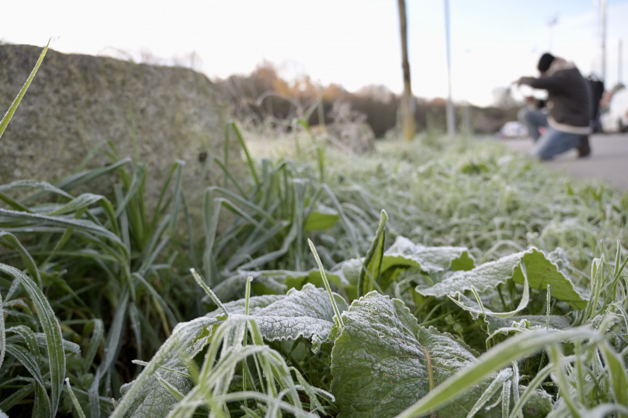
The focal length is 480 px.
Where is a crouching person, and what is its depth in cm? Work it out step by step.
Location: (562, 107)
Endpoints: (556, 57), (568, 150)
Span in the image = sqrt((568 - 556)^2 + (150 - 57)^2) = 94 px
True span ≈ 75.6 cm
Distance from the camera = focal length * true span / span in the image = 480 * 75.6 / 94 = 386.0 cm
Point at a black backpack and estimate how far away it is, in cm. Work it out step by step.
Location: (595, 98)
Endpoints: (594, 75), (595, 131)
Span in the image = sqrt((595 - 594)^2 + (131 - 75)^2) = 56 px
True span ≈ 50.6 cm
Distance from the camera = focal length * true span / span in the image = 480 * 50.6 / 56 = 433.7 cm
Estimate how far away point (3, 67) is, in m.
1.173
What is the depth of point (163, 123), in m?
1.454
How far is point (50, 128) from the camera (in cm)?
124.5
